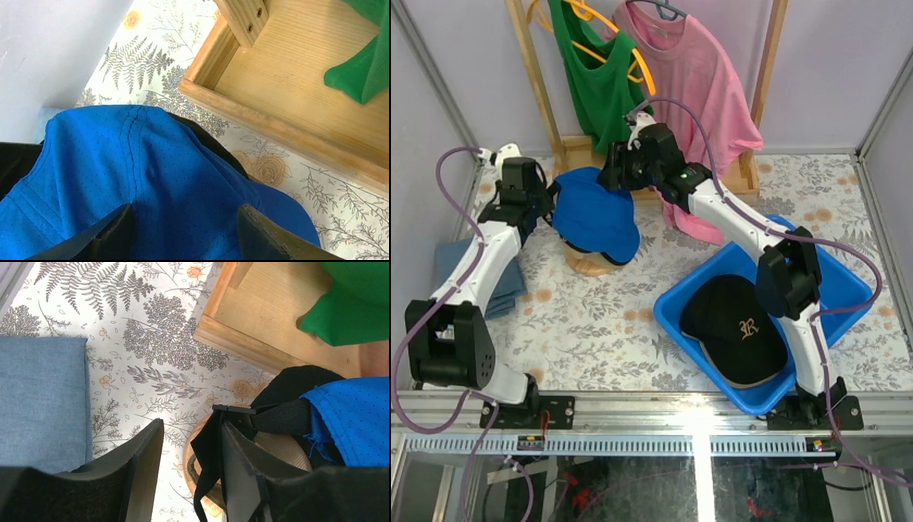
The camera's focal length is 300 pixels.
The blue crown @ (x=168, y=186) — how far ahead of the fingertips along the approach axis? -> 0.008 metres in the pointing direction.
distance left right from fingers to the blue crown @ (x=168, y=186)? -> Looks like 0.008 metres left.
